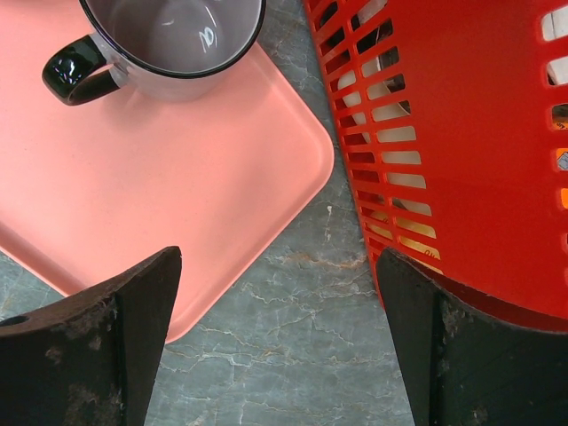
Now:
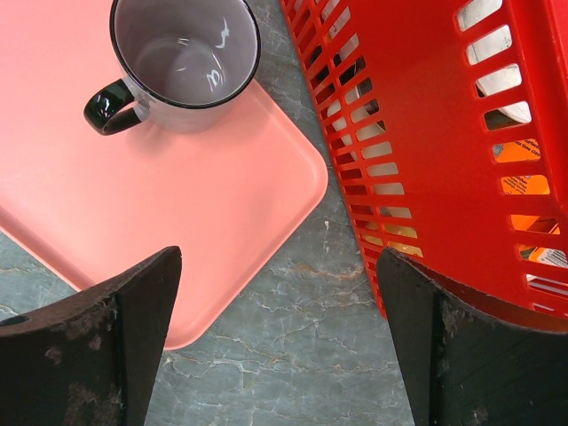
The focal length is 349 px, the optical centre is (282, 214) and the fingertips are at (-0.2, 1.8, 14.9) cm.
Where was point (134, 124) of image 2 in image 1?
[109, 91]
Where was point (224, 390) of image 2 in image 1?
[213, 383]
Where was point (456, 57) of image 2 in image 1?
[522, 25]
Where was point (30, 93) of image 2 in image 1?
out of view
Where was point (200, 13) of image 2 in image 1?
out of view
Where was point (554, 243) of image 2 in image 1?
out of view
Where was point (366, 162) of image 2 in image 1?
[381, 147]
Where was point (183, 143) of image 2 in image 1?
[169, 115]
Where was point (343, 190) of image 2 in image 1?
[349, 173]
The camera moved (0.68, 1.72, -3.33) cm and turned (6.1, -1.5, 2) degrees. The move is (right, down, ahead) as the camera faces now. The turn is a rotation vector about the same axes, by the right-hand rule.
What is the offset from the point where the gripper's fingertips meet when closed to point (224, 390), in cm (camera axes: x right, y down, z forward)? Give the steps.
Same point in image 1: (213, 383)
Lens distortion: small
Corrected for the turn = (213, 383) rotated by (-6.1, 1.5, -2) degrees = (225, 433)
Shift in y = 433 - 390 = 43 px
Pixels from centre = 433 - 214 = 219 px
Depth = (focal length · move down - pixels from centre · move ahead) / shift = (349 · 1.72 - 219 · (-3.33)) / 43 = (600.28 - (-729.27)) / 43 = 1329.55 / 43 = 30.9 cm
Right of the camera = (x - centre x) · depth / focal length = (224 - 282) · 30.9 / 349 = -5.1 cm
Down from the camera = (y - centre y) · depth / focal length = (390 - 214) · 30.9 / 349 = 15.6 cm
From the fingertips = (right, down, depth) - fingertips = (-5.1, 15.6, 30.9) - (-0.2, 1.8, 14.9) = (-4.9, 13.8, 16.0) cm
Would the fingertips close on that exact spot? no
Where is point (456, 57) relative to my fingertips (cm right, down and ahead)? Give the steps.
Same point in image 1: (522, 25)
Lens distortion: small
Corrected for the turn = (522, 25) rotated by (-6.1, 1.5, -2) degrees = (517, 60)
Shift in x = 517 - 456 = 61 px
Pixels from centre = 517 - 282 = 235 px
Depth = (focal length · move right - pixels from centre · move ahead) / shift = (349 · 0.68 - 235 · (-3.33)) / 61 = (237.32 - (-782.55)) / 61 = 1019.87 / 61 = 16.7 cm
Right of the camera = (x - centre x) · depth / focal length = (456 - 282) · 16.7 / 349 = 8.3 cm
Down from the camera = (y - centre y) · depth / focal length = (57 - 214) · 16.7 / 349 = -7.5 cm
From the fingertips = (right, down, depth) - fingertips = (8.3, -7.5, 16.7) - (-0.2, 1.8, 14.9) = (8.5, -9.3, 1.8) cm
Would the fingertips close on that exact spot? no
